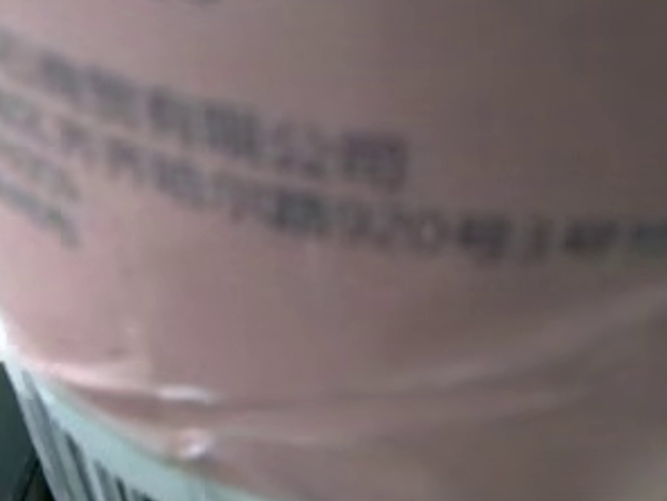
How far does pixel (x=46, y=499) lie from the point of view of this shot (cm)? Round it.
7 cm.

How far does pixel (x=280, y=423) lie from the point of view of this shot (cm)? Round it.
5 cm.

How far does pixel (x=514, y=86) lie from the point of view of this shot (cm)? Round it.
4 cm.

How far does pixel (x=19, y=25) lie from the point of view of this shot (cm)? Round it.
4 cm.

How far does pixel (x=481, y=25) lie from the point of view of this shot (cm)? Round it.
4 cm.

